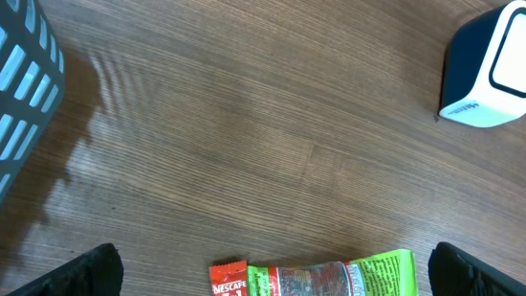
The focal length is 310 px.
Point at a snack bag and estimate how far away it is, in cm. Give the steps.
Position in the image: (362, 289)
Endpoints: (249, 285), (416, 285)
Span in the image = 416 - 249 = 167 px
Real span ≈ 16.3 cm
Depth = focal length · real span / span in the image = 310 · 16.3 / 167 = 30.3 cm
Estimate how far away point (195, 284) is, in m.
0.281
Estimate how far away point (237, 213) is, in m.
0.300
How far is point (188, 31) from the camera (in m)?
0.304
